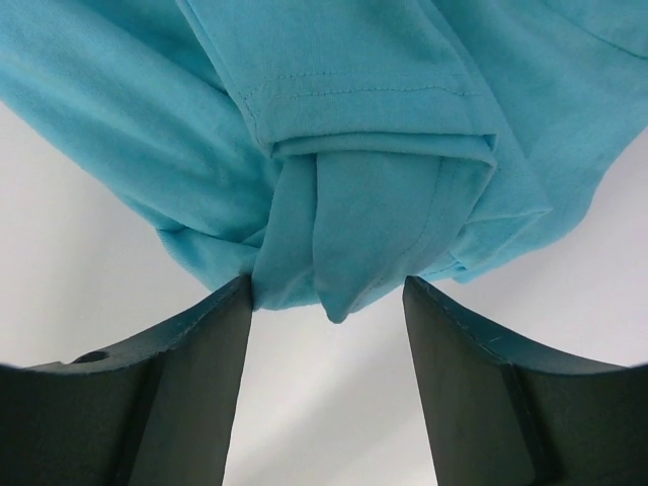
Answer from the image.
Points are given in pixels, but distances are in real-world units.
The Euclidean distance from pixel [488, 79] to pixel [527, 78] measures 14 mm.
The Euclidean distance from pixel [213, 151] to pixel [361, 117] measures 60 mm.
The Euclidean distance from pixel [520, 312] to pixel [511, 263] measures 37 mm.
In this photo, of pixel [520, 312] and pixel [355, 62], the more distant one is pixel [520, 312].
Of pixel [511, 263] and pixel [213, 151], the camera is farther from pixel [511, 263].
